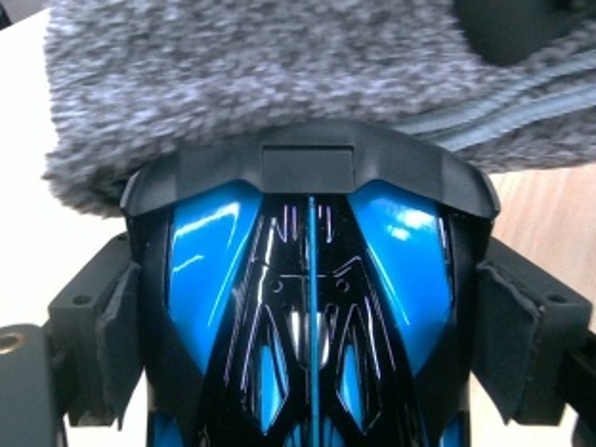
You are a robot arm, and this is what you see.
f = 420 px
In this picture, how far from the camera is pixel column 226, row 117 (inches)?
3.2 inches, roughly.
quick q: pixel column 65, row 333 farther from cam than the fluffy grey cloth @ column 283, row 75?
No.
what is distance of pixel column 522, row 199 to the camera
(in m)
0.262 meters.
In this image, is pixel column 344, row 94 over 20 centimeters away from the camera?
No.
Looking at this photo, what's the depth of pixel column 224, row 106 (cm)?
8.3 centimeters or so.
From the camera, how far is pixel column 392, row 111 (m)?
It's roughly 0.096 meters from the lens.
